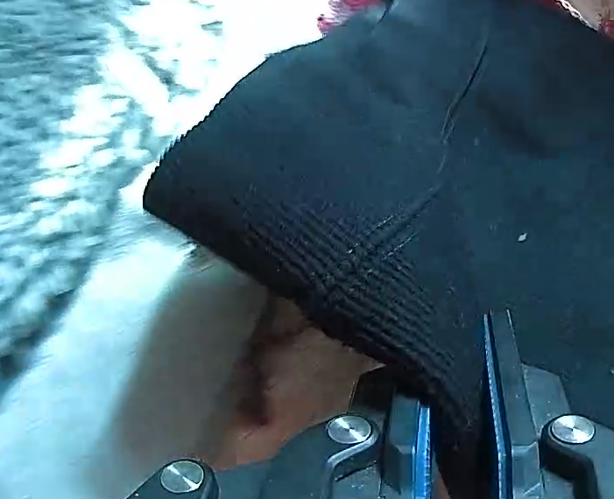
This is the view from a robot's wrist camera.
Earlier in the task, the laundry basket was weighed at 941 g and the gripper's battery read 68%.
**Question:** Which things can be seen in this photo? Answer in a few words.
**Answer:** Dark fabric, fluffy textile, gripper jaws

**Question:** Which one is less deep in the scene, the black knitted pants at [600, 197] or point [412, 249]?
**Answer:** Point [412, 249].

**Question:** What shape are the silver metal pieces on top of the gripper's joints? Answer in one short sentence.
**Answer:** They are round, like flat discs.

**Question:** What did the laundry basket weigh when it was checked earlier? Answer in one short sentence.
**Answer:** The laundry basket weighed 941 g.

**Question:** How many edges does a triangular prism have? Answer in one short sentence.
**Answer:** A triangular prism has nine edges.

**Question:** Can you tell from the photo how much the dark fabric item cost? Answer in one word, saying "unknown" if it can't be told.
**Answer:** Unknown

